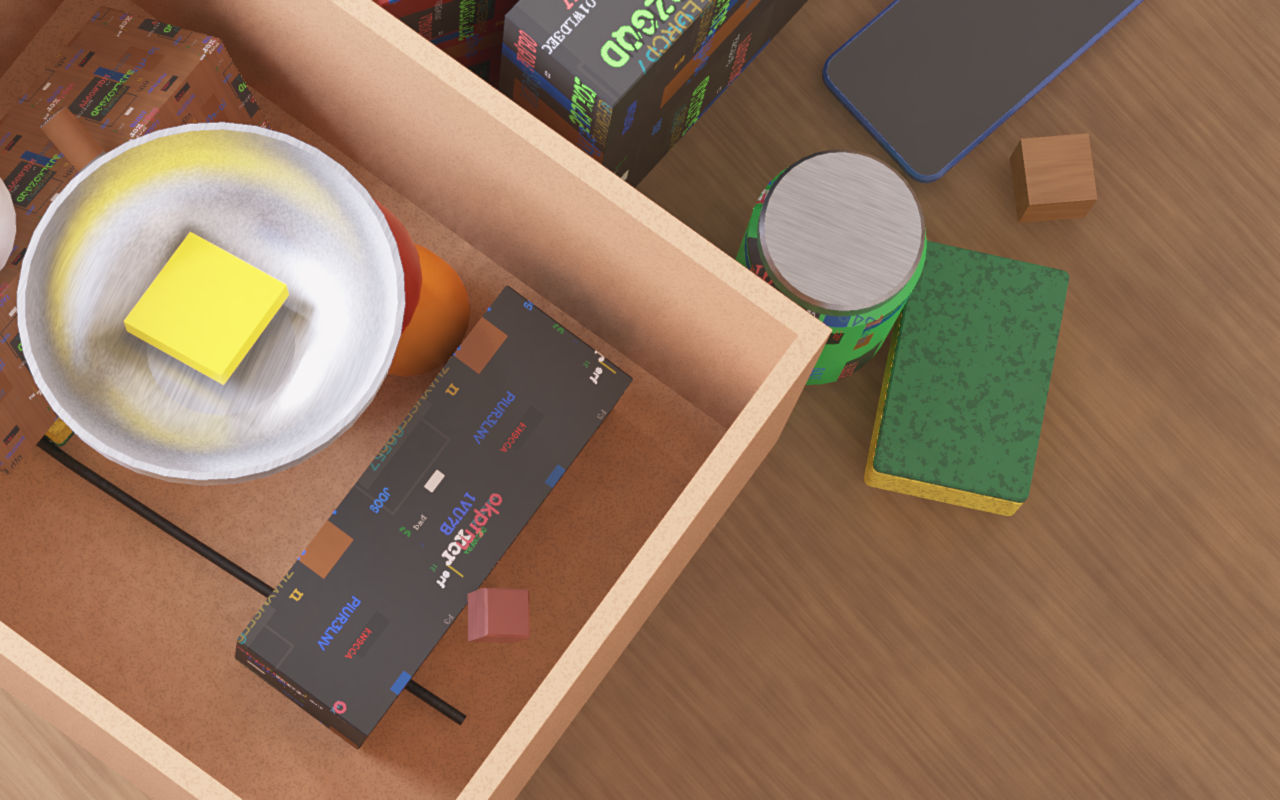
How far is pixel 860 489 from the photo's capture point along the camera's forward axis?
167.3cm

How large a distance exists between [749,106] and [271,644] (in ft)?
1.167

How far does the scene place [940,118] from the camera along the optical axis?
1706 mm

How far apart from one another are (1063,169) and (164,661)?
0.469 meters

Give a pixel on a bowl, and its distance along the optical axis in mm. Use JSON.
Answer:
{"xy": [260, 225], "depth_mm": 1530}

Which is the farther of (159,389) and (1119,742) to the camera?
(1119,742)

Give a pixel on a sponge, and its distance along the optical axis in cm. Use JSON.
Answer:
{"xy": [968, 380], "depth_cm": 164.7}

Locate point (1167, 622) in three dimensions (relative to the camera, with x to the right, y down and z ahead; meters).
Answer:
(0.243, 0.102, 1.669)

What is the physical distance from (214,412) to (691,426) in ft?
0.846

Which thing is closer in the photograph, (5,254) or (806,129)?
(5,254)

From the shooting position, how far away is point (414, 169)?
1.629 metres

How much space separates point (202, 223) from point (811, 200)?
0.260 metres

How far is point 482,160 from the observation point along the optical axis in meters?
1.540

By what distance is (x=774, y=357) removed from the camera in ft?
4.962

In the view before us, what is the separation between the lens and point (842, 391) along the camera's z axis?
1.683 meters

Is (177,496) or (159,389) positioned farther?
(177,496)

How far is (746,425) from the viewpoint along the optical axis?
145.0 cm

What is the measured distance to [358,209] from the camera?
1.500 metres

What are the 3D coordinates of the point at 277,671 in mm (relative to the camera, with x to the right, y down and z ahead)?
(-155, 116, 1556)
